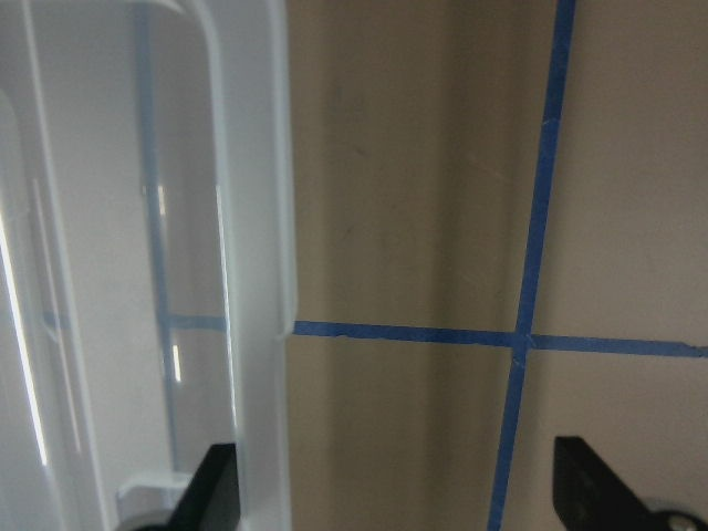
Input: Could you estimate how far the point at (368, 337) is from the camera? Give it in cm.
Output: It's 33.4 centimetres away.
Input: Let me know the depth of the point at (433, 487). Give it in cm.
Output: Somewhere near 36.3 centimetres.
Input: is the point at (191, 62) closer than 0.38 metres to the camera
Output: Yep
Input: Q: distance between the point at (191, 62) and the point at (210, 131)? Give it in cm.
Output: About 3.9 centimetres apart.
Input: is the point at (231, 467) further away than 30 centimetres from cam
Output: Nope
